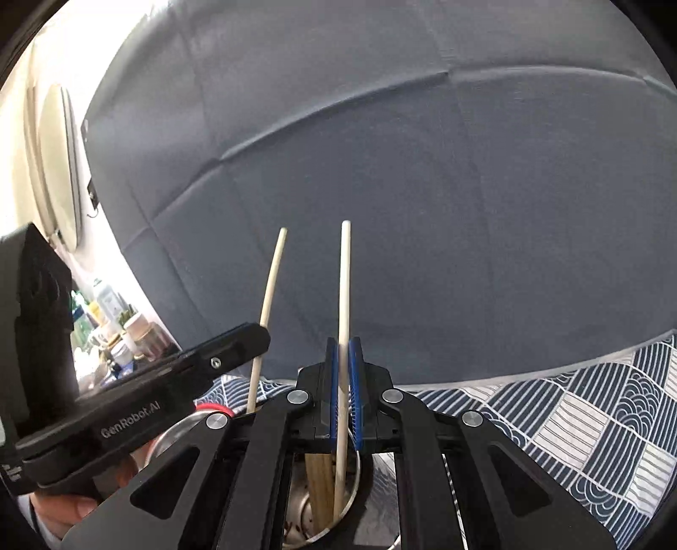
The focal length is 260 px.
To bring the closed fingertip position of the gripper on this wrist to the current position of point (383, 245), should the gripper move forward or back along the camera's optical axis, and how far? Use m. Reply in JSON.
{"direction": "forward", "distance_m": 0.083}

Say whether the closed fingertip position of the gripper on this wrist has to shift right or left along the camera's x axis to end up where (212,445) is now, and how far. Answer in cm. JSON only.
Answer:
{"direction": "left", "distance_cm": 3.5}

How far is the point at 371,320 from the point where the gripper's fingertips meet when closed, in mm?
136

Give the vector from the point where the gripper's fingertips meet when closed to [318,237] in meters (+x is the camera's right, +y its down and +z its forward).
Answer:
(-0.018, -0.075, 0.098)

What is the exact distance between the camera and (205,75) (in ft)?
0.55

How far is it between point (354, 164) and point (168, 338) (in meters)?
0.55

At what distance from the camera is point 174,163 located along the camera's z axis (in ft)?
0.76

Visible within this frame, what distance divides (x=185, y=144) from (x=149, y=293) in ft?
1.13

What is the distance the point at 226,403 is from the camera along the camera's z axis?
0.38 m

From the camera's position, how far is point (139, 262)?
377 millimetres

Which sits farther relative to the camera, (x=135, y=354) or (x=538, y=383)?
(x=135, y=354)

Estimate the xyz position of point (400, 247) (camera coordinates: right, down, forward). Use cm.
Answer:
(5.1, -2.8, 20.8)

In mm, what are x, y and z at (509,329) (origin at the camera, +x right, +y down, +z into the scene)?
(169, 47, 214)

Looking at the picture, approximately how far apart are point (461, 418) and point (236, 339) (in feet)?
0.37

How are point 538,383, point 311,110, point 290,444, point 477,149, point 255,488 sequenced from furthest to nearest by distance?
point 538,383, point 311,110, point 477,149, point 290,444, point 255,488

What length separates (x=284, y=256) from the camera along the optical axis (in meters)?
0.25

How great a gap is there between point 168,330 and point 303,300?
15.51 inches

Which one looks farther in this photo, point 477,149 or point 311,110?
point 311,110

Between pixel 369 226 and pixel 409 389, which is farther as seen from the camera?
pixel 409 389

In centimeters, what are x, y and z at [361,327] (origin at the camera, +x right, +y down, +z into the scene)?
(2.4, 4.8, 27.1)

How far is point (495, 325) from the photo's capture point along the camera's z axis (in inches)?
8.58

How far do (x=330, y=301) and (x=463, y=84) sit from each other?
8.97 inches

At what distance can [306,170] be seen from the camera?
7.72 inches

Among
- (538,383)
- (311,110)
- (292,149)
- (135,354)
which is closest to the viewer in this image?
(311,110)

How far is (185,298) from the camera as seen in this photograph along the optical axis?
0.37 meters

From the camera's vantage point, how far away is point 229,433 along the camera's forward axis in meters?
0.06

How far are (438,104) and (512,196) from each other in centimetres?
8.5
